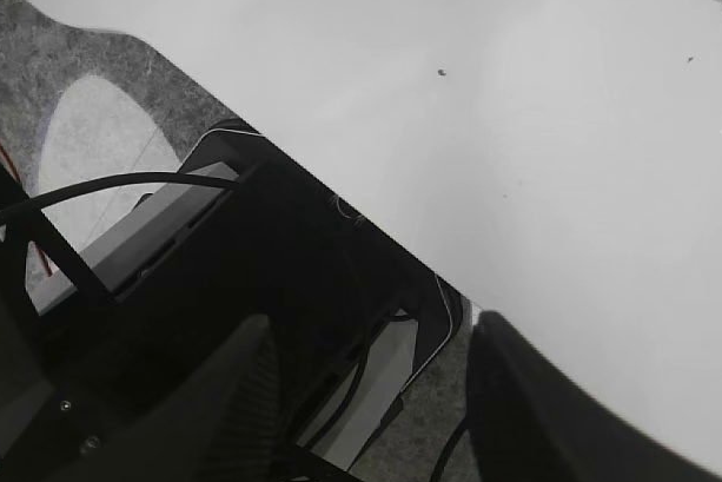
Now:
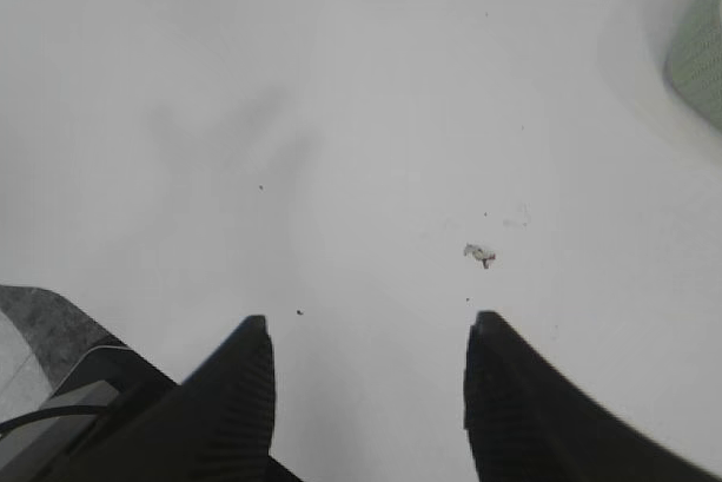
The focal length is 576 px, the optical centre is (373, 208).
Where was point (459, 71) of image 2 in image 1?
out of view
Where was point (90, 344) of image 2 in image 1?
[207, 127]
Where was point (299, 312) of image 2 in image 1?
[441, 73]
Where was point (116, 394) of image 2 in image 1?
[235, 174]
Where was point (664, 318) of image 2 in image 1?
out of view
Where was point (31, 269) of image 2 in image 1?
[107, 5]
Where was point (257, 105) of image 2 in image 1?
out of view
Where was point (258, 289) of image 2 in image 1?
[388, 38]
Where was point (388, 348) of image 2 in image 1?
[562, 124]
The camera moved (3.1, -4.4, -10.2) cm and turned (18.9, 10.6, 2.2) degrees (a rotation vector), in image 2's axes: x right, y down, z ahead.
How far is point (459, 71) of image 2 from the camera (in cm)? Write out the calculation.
In image 1: out of view, so can't triangulate
Depth by eye ≈ 46.3 cm
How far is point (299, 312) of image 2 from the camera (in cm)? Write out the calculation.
In image 1: (441, 73)
Lens distortion: small
With the camera's turn undone = (441, 73) rotated by (-18.9, -10.6, -2.2) degrees = (331, 266)
Disparity in y = 266 − 312 = -46 px
Pixels from centre = 266 − 208 = 58 px
Depth = (focal length × move down − pixels from centre × move ahead) ÷ disparity = (576 × (-4.4) − 58 × (-10.2)) ÷ (-46) = (-2534.4 − (-591.6)) ÷ (-46) = -1942.8 ÷ (-46) = 42.2 cm
